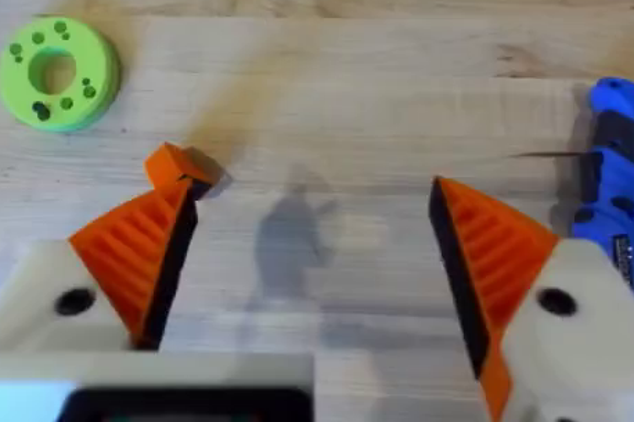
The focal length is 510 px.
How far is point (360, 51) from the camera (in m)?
0.40
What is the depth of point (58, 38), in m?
0.39
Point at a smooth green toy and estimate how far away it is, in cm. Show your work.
Pixel: (53, 36)
Edge pixels: (58, 17), (58, 130)
Size in pixels = 130 - 17 = 113 px
Physical size: about 8.9 cm
Depth = focal length * physical size / size in pixels = 510 * 8.9 / 113 = 40.2 cm
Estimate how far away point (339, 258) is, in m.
0.38
